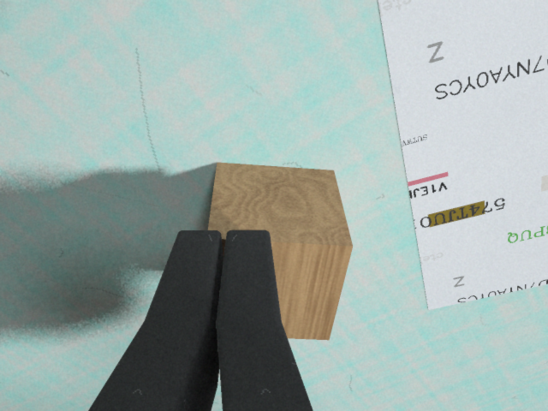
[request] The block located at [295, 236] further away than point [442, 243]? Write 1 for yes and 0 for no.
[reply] 0
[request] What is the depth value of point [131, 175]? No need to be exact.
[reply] 13 cm.
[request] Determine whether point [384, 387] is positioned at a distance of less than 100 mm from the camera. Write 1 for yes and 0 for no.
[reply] 0
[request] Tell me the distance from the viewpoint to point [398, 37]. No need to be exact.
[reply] 11 cm.
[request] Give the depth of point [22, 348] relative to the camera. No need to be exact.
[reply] 17 cm.
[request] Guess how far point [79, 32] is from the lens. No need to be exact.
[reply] 11 cm.
